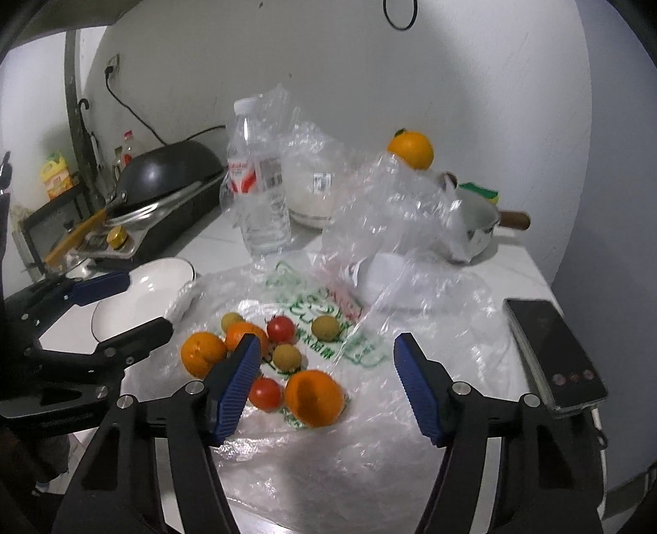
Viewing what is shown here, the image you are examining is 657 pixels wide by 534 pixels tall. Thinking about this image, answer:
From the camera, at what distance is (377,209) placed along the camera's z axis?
24.8 cm

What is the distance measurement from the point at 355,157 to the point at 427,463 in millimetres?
395

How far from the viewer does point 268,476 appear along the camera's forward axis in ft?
0.447

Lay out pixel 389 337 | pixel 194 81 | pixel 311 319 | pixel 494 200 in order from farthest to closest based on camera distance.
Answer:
1. pixel 194 81
2. pixel 494 200
3. pixel 311 319
4. pixel 389 337

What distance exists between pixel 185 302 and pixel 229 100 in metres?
0.596

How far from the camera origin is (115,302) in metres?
0.297

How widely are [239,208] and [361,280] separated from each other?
189mm

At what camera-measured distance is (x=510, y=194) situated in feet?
1.704

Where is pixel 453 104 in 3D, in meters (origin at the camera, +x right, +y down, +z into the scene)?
(0.284, -0.367, 0.446)

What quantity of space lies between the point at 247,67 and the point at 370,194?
0.562 metres

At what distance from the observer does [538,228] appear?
53.7 cm

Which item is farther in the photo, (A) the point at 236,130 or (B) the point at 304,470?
(A) the point at 236,130

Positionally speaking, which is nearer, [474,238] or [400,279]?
[400,279]

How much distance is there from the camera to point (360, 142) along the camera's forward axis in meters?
0.559

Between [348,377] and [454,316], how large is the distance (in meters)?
0.108

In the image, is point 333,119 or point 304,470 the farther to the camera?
point 333,119

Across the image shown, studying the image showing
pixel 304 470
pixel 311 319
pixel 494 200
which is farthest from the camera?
pixel 494 200

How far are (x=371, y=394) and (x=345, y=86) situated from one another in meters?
0.599

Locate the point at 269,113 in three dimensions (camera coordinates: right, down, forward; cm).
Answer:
(-10.9, -28.3, 40.6)

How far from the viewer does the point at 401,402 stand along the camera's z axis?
17.5 centimetres

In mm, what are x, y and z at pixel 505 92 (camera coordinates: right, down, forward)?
(408, -402, 383)

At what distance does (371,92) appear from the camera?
1.582ft

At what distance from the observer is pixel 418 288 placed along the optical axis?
0.232 meters
